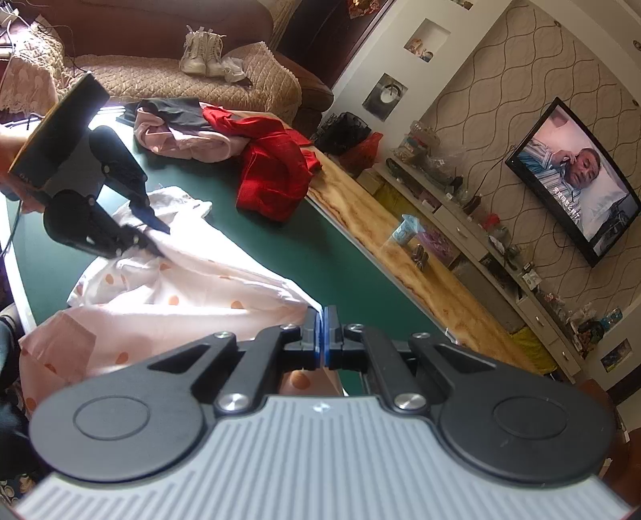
[request] Taking 300 cm as the threshold, is the point at x=544, y=224 beyond it from the camera? True or false?
[reply] false
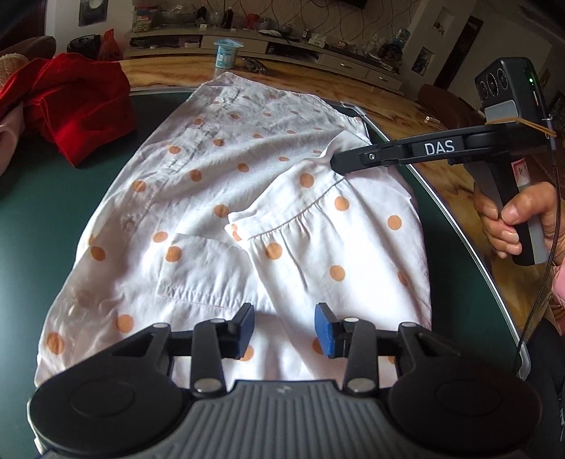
[request] Taking 27 cm as the threshold, is the point at x=277, y=107 beyond it from the camera? True or false?
[reply] true
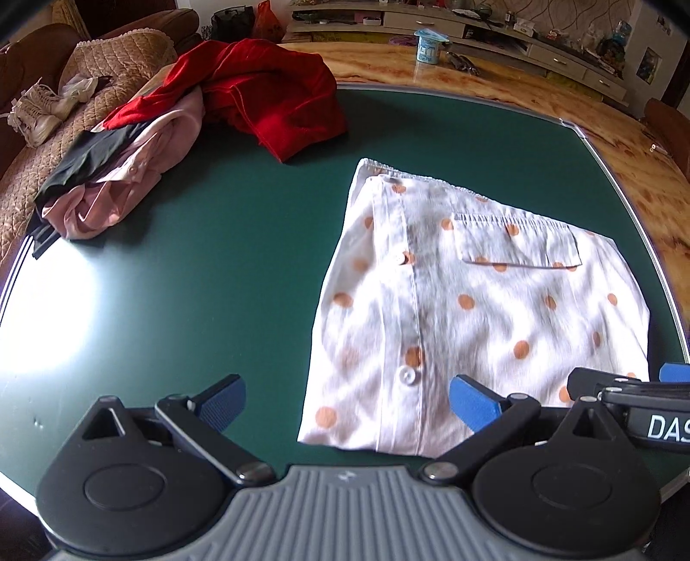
[request] Taking 56 cm as the threshold, is the point at x=400, y=184 beyond it from the camera? True or false?
[reply] false
